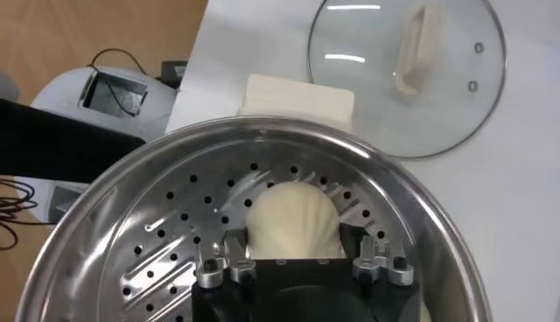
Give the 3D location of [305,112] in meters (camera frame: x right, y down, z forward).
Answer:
(0.016, -0.037, 0.199)

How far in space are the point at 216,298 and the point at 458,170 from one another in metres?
0.388

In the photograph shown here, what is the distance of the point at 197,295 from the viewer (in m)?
0.140

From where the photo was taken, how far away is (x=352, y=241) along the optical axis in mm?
197

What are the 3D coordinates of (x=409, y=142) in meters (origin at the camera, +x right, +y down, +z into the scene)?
(0.176, -0.033, 0.399)

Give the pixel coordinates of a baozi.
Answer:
[291, 220]

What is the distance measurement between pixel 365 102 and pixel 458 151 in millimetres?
148

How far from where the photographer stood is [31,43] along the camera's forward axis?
46.53 inches

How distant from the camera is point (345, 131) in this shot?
19.0cm

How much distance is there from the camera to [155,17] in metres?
1.190

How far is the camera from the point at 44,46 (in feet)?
3.874

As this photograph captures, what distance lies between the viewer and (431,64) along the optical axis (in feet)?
1.117

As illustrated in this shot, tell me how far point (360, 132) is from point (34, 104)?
1.056 metres

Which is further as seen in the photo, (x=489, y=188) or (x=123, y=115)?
(x=123, y=115)

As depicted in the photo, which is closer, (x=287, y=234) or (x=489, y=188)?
(x=287, y=234)

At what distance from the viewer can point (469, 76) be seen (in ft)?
1.313

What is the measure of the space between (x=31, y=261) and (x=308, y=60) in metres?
1.355

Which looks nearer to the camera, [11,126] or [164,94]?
[11,126]
